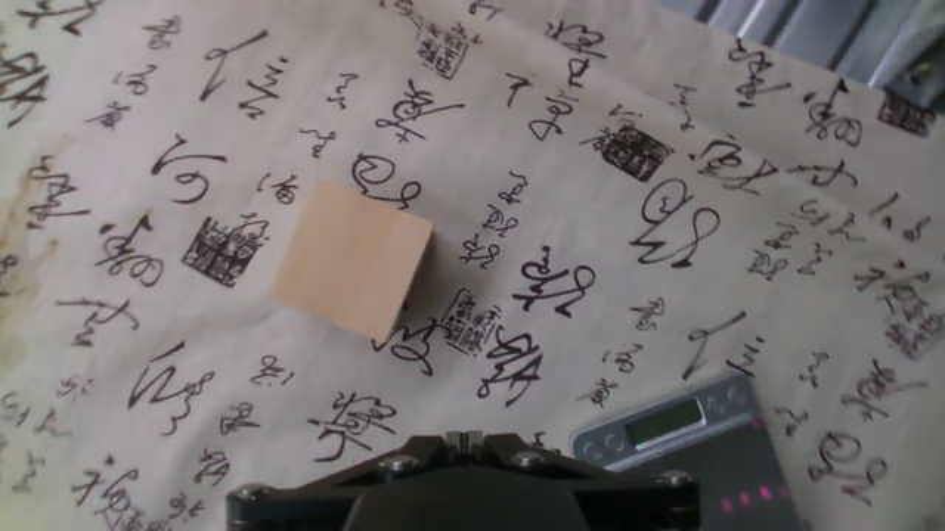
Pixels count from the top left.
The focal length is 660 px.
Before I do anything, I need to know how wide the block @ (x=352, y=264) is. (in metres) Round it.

0.06 m

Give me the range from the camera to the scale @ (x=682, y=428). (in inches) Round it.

14 in

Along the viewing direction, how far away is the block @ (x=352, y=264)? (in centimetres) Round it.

31 cm

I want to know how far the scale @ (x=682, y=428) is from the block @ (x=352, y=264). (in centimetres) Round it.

19 cm

